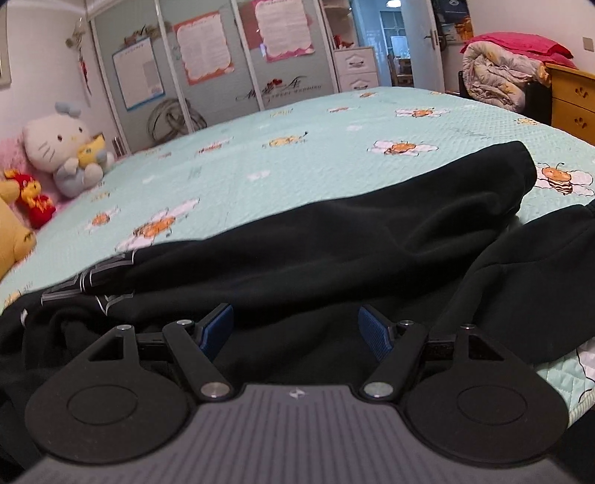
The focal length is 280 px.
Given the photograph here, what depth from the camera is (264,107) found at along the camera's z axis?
7.239 feet

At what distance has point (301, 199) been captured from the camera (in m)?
0.477

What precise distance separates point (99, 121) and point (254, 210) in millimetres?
2347

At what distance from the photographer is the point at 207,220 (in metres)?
0.495

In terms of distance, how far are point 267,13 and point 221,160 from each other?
1.892 metres

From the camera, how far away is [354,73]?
6.883 ft

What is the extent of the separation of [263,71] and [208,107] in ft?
1.900

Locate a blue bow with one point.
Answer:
[74, 111]

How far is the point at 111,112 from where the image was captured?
1.967 m

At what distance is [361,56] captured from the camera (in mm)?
2016

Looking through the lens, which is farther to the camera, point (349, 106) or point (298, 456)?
point (349, 106)

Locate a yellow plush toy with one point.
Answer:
(13, 238)

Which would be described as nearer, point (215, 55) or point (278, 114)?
point (278, 114)

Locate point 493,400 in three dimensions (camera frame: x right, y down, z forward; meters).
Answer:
(0.047, 0.039, 0.047)

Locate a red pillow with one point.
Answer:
(520, 43)

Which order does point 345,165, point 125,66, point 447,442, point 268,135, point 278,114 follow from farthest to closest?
point 125,66, point 278,114, point 268,135, point 345,165, point 447,442

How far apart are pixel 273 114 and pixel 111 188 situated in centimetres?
86.3

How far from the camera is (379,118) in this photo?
0.839 metres

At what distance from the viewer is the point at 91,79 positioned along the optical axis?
1583 mm

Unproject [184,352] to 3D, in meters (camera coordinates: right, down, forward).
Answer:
(-0.034, 0.032, 0.072)

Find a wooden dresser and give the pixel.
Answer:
(572, 100)
